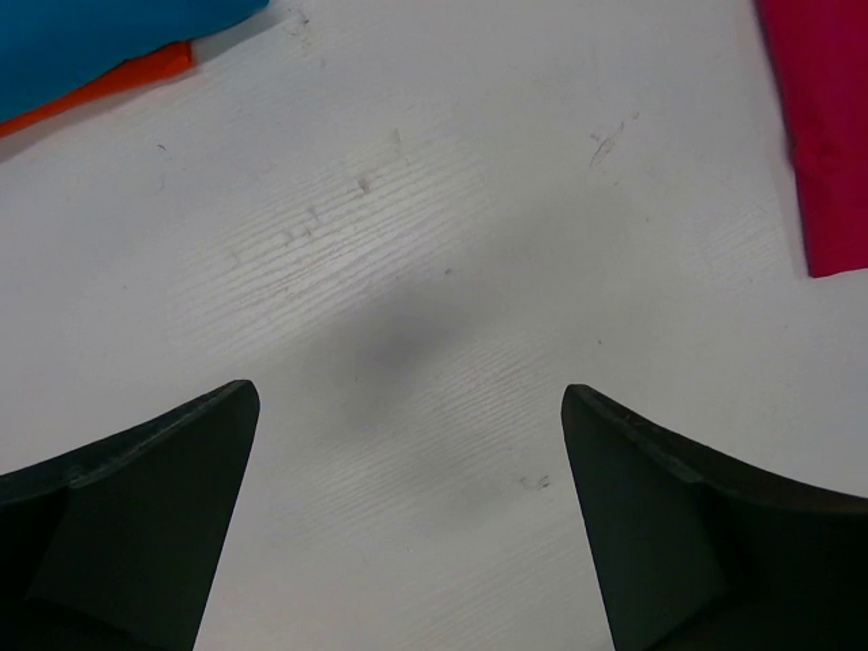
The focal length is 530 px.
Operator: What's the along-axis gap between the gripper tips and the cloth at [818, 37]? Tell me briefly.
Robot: 8.3 in more.
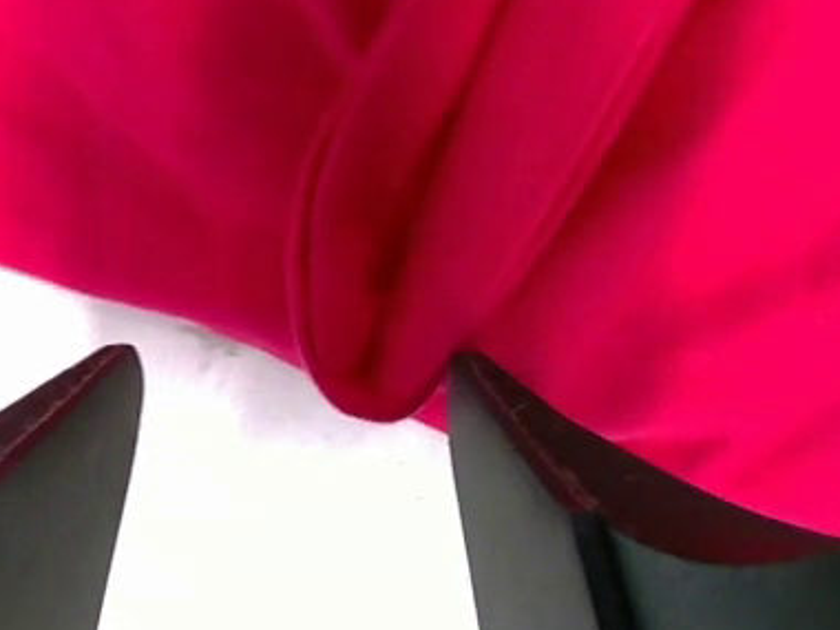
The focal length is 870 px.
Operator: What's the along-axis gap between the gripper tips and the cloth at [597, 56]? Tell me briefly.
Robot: 1.4 in more.
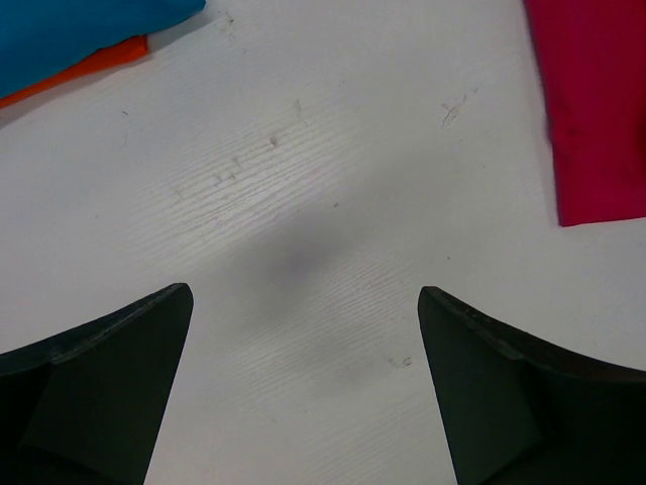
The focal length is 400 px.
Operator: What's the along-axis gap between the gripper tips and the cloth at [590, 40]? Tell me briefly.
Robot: 8.1 in more.
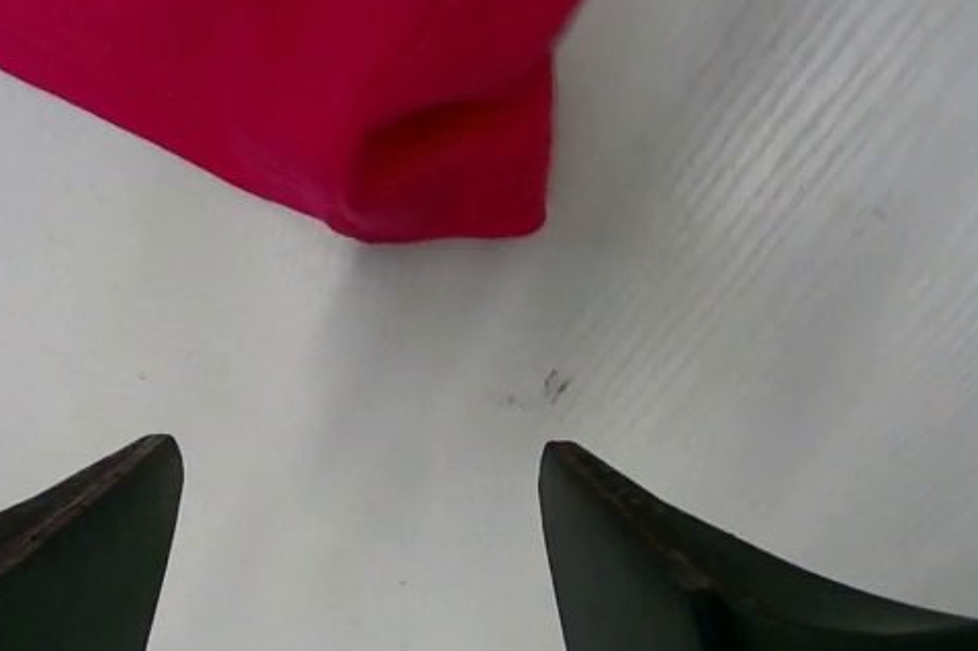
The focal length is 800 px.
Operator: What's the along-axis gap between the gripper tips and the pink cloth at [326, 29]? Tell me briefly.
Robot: 3.4 in more.
